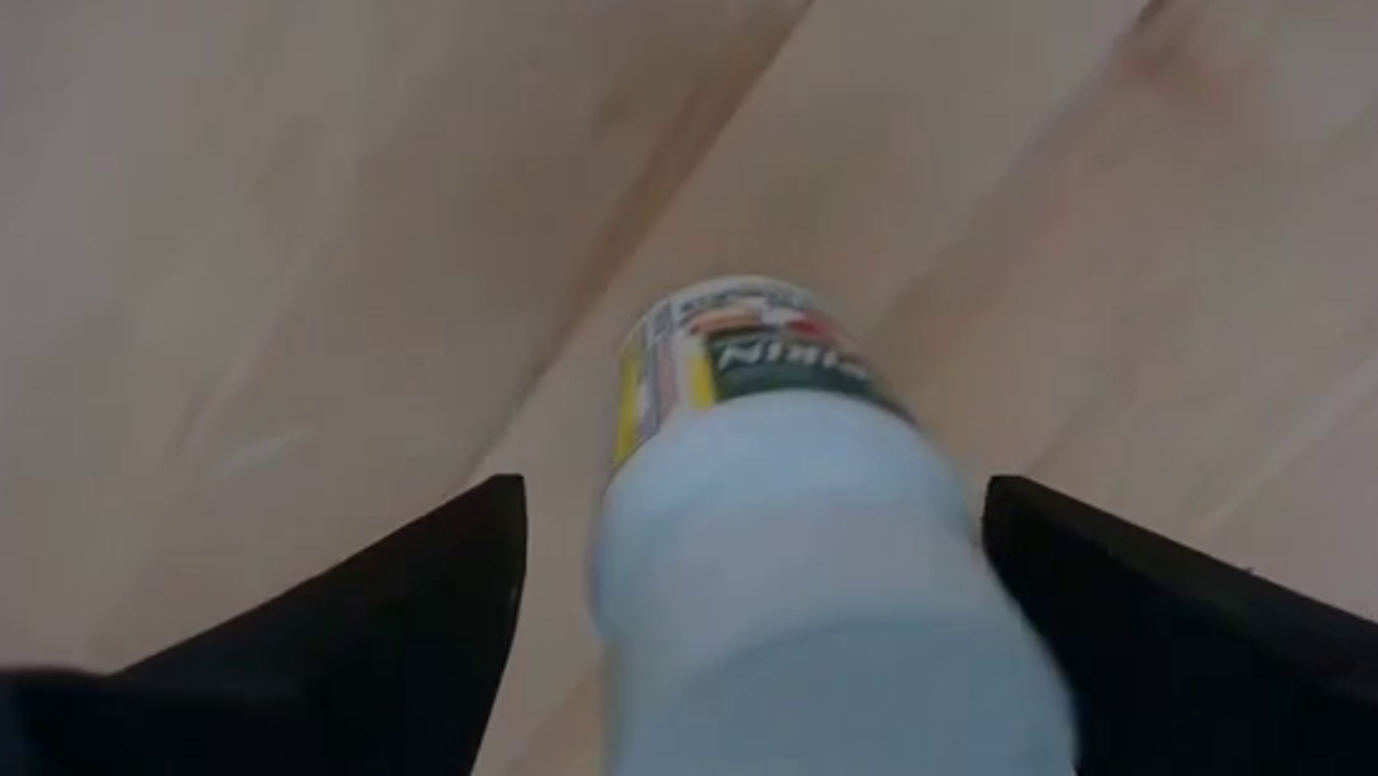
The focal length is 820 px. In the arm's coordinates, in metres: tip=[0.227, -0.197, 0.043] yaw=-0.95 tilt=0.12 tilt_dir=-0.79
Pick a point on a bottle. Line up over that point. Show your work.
Bottle: at (746, 666)
Going straight down, the gripper lands at: (768, 513)
Offset right in the picture ~ -0.010 m
Offset up in the picture ~ 0.010 m (as if seen from straight overhead; perspective puts the point's pixel below the landing spot)
Picture right, in the arm's axes = (cos(yaw), sin(yaw)) = (cos(-0.95), sin(-0.95)) = (0.582, -0.813)
Picture up, in the arm's axes = (-sin(yaw), cos(yaw)) = (0.813, 0.582)
Move = offset right * picture right + offset up * picture up = -0.010 * (0.582, -0.813) + 0.010 * (0.813, 0.582) = (0.002, 0.014) m
Target = tip + move = (0.227, -0.197) + (0.002, 0.014) = (0.229, -0.183) m
Distance to move = sqrt(0.002**2 + 0.014**2) = 0.014 m
Lined up before the move (within 0.02 m)? 0.014 < 0.02, so yes
